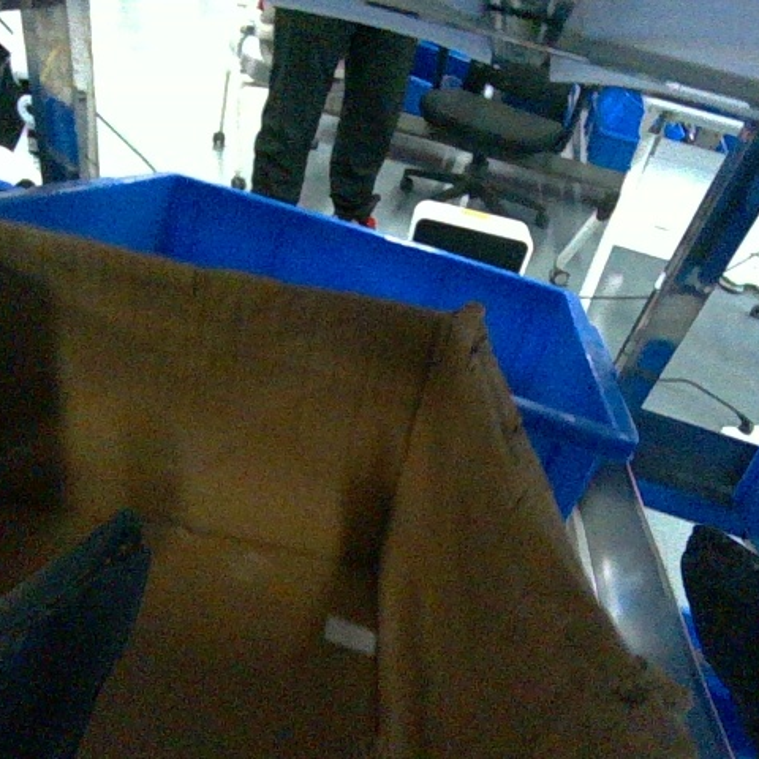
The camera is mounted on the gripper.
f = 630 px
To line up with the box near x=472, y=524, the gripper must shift right.
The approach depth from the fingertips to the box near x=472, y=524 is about 11 cm.
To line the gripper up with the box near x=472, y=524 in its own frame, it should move 3 cm to the right and 9 cm down.
